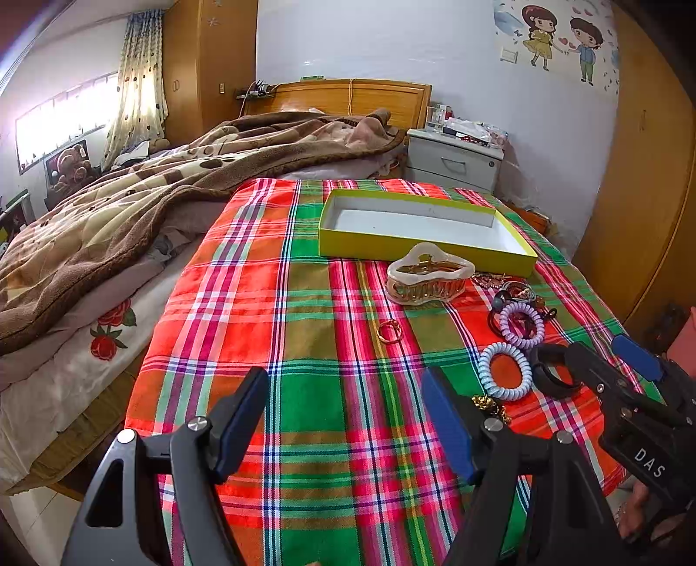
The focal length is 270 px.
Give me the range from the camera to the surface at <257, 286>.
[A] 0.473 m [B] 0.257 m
[B] 0.257 m
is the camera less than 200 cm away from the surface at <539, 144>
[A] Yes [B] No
[A] Yes
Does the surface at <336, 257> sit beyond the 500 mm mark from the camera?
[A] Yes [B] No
[B] No
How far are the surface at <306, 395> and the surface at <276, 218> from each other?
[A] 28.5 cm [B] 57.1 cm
[A] 28.5 cm
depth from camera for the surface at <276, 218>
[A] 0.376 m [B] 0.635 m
[A] 0.376 m
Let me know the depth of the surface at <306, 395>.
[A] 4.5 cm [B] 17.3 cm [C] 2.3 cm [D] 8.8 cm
[B] 17.3 cm
